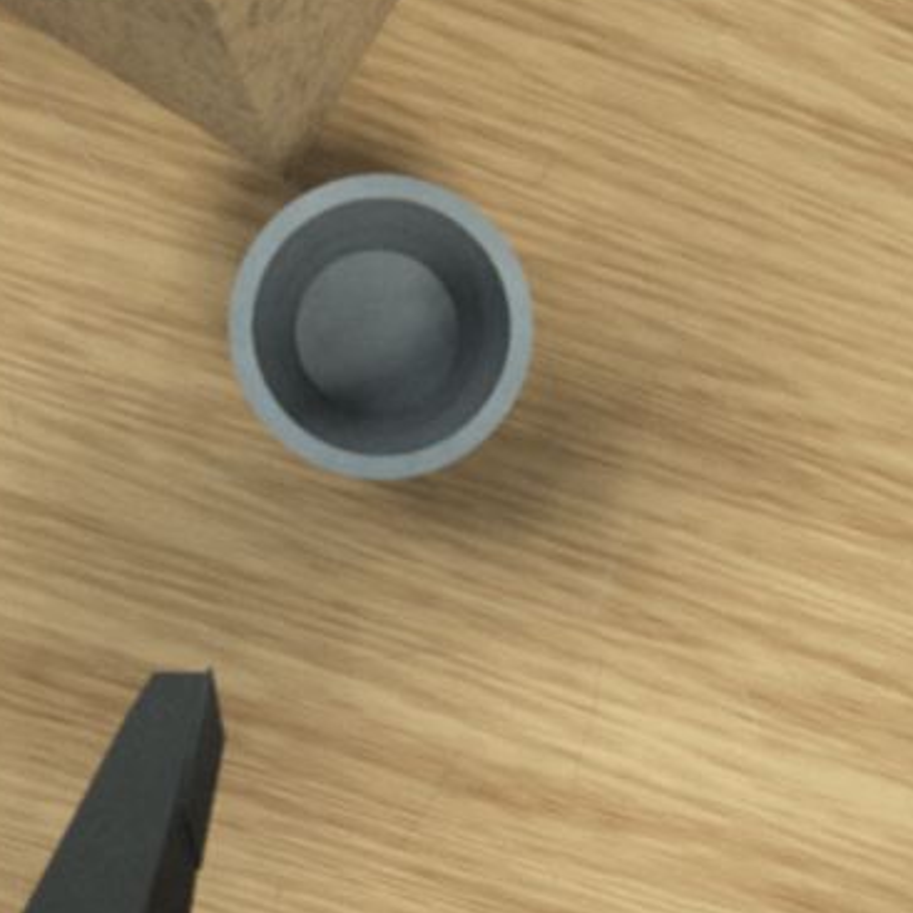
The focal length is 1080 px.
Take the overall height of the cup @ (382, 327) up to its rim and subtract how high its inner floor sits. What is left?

2.4 inches

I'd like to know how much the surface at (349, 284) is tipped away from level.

0°

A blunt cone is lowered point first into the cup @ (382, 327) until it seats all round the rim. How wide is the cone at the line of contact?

2.1 inches

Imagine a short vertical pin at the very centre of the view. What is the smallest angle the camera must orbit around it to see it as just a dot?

8°

